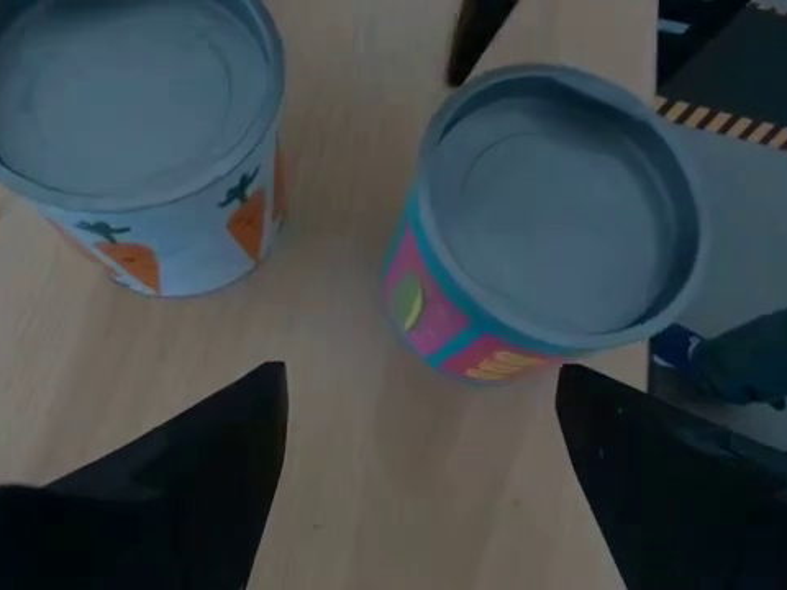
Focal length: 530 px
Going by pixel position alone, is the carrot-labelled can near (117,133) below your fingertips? no
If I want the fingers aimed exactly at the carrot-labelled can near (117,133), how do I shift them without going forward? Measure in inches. 2.5 to the left, 2.0 up
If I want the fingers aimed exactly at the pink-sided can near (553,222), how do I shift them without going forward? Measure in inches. 1.1 to the right, 1.2 up
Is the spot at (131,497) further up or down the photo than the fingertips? down
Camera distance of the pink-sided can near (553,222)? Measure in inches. 4.7
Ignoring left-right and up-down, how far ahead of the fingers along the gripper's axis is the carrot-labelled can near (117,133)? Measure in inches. 0.7
